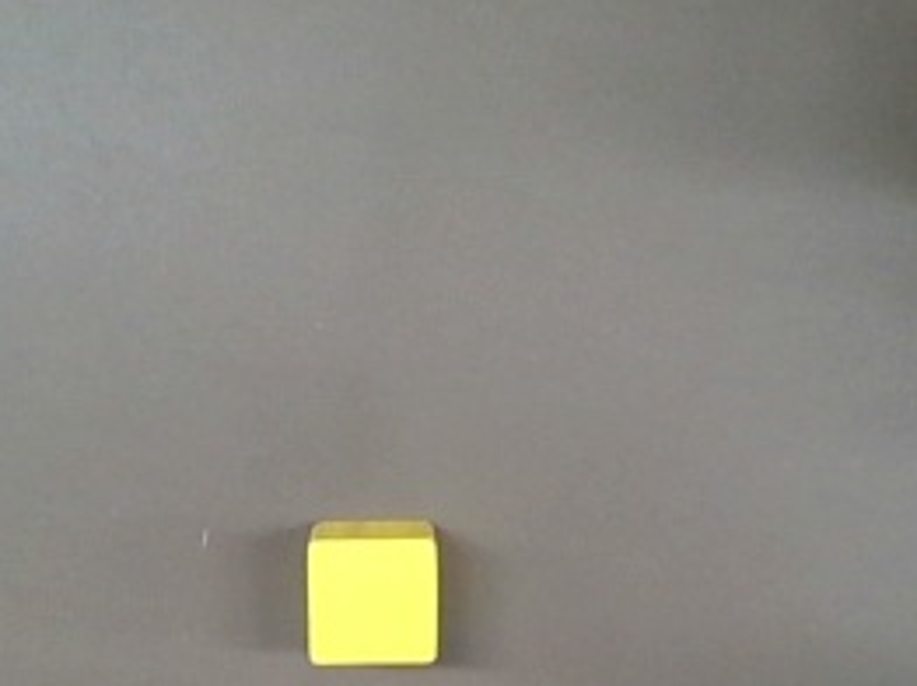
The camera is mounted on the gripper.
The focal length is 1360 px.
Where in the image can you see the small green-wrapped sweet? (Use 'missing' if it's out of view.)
missing

Can you see the block?
yes

